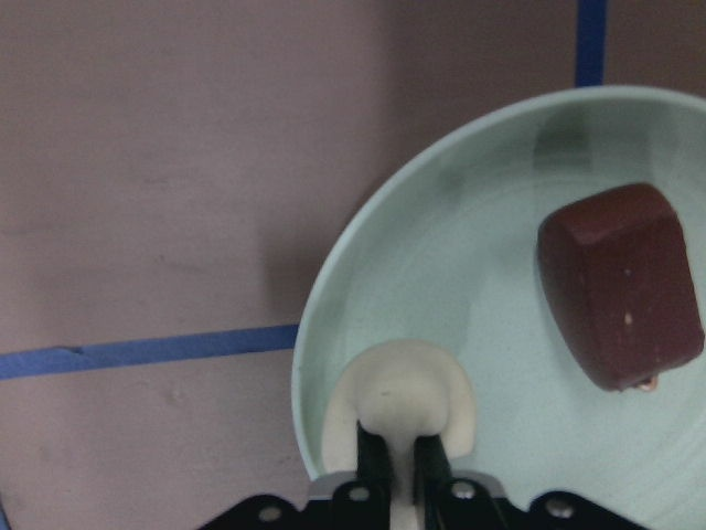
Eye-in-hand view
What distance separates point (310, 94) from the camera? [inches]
About 6.6 in.

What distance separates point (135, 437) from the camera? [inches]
About 7.9 in.

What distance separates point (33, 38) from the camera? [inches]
About 6.2 in.

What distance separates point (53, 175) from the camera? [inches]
About 6.7 in.

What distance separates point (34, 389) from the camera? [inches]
About 7.6 in.

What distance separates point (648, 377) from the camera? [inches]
About 6.3 in.

